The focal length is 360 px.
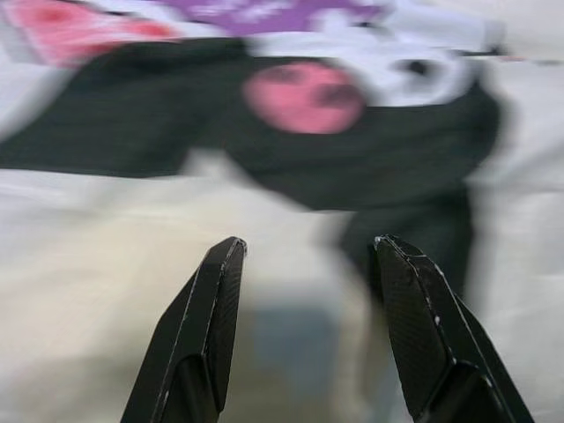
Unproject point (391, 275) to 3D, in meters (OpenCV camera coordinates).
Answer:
(0.028, 0.017, 0.096)

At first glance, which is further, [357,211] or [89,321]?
[357,211]

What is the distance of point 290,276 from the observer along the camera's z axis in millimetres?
116

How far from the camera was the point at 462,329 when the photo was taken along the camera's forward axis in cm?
7.0

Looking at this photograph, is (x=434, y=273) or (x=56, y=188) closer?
(x=434, y=273)

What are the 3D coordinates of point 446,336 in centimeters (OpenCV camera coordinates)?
(3.1, 2.4, 6.9)

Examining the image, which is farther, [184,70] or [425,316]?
[184,70]

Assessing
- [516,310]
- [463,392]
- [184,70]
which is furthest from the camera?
[184,70]

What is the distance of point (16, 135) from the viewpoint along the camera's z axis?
13.0 centimetres

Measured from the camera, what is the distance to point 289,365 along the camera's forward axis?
0.341ft

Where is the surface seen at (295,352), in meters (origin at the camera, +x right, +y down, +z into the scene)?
(0.002, 0.041, 0.106)

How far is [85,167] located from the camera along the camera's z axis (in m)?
0.126

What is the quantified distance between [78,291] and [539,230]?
0.497 ft

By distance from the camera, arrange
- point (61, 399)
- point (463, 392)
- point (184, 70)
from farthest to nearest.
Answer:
1. point (184, 70)
2. point (61, 399)
3. point (463, 392)

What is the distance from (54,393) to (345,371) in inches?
3.08

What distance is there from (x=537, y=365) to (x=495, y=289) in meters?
0.023

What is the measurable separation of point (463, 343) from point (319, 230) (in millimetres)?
63

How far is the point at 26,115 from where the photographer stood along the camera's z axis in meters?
0.136

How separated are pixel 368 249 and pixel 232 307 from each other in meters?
0.052

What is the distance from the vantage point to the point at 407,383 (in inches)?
3.18

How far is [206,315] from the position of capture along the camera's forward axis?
7.3 cm

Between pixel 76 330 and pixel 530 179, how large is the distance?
16.1cm

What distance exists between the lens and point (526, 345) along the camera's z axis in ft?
0.349
